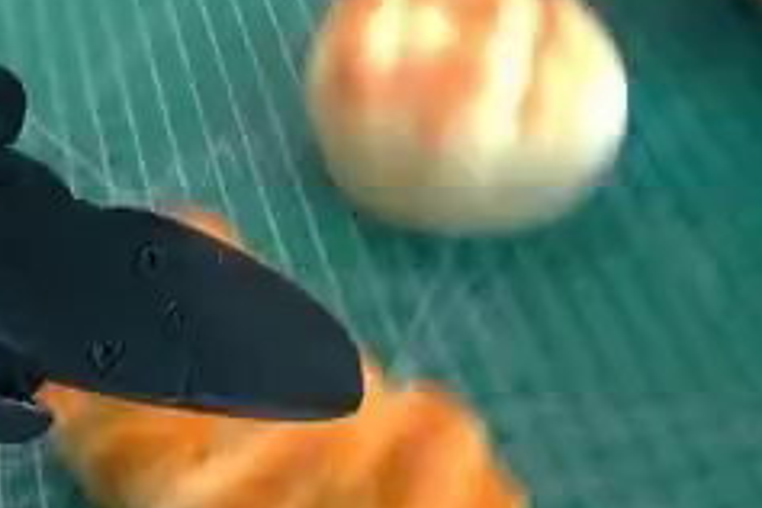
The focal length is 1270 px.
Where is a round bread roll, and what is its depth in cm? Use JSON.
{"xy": [464, 85], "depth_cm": 30.0}
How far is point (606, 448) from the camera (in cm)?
27.9
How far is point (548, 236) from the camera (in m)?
0.320
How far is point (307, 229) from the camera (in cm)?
32.8
